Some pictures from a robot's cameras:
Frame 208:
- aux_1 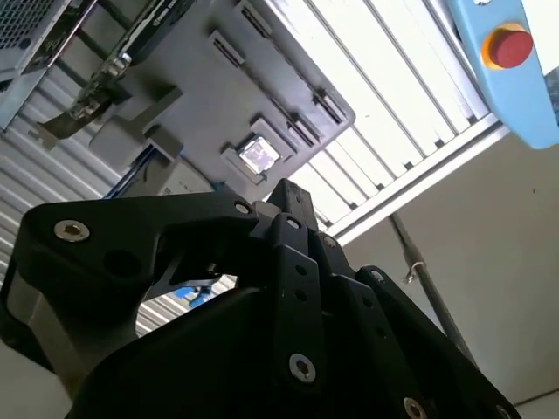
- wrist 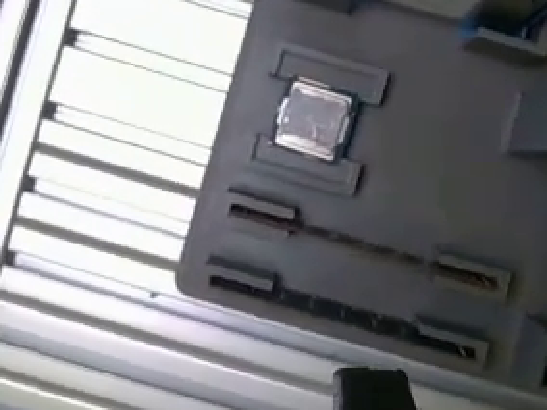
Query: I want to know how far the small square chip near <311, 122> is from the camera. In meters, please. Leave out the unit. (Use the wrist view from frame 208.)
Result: 0.373
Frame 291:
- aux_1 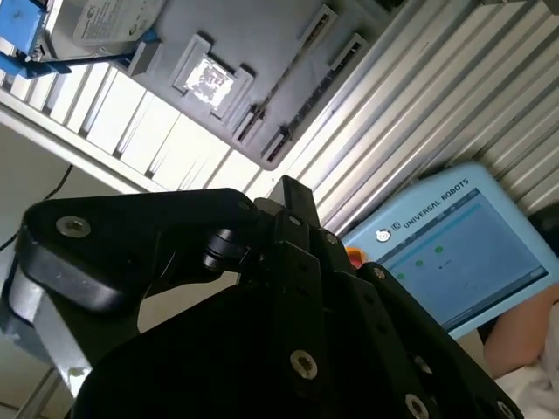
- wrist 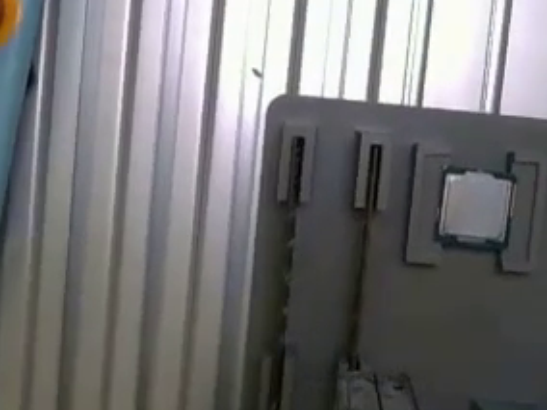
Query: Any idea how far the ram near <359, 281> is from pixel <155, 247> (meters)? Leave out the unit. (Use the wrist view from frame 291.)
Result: 0.103
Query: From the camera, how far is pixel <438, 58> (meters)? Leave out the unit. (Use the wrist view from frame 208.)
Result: 0.379
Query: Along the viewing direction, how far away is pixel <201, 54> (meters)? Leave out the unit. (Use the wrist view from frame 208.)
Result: 0.392
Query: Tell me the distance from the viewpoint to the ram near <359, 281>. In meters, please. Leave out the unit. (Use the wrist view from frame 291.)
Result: 0.374
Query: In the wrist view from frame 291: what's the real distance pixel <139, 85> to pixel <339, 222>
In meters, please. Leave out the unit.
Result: 0.118
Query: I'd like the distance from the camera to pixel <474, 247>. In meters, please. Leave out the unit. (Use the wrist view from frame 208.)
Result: 0.383
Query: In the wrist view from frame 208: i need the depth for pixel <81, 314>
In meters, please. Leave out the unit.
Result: 0.405
